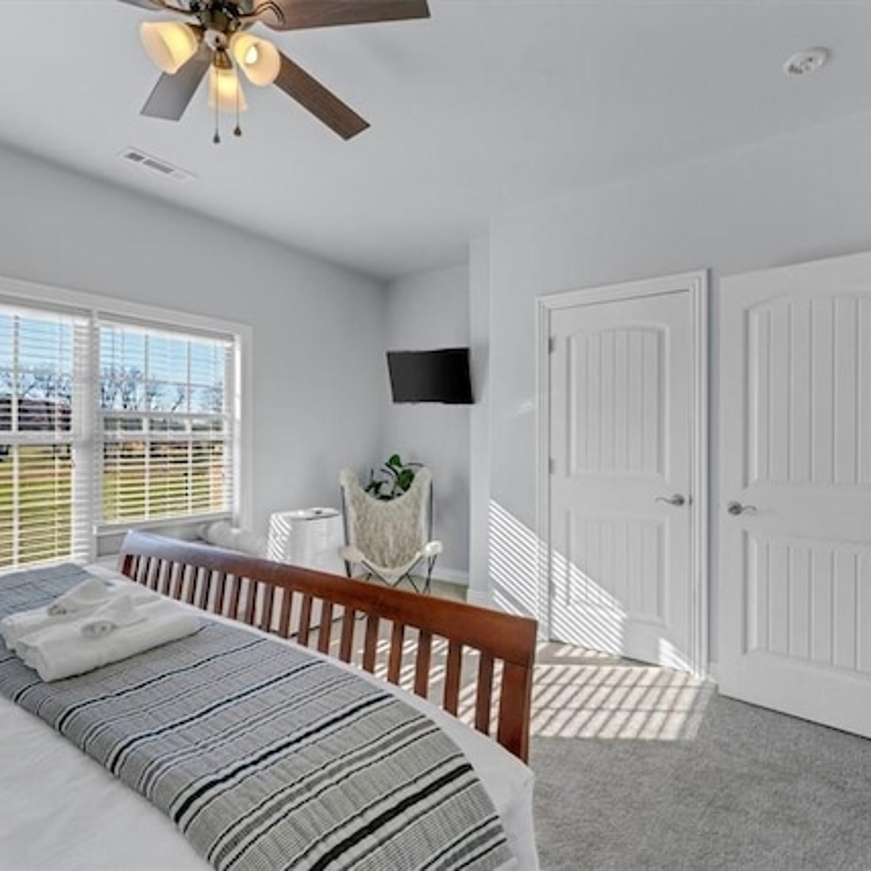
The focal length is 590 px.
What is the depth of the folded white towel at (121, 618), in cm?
148.0
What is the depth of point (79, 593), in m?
1.598
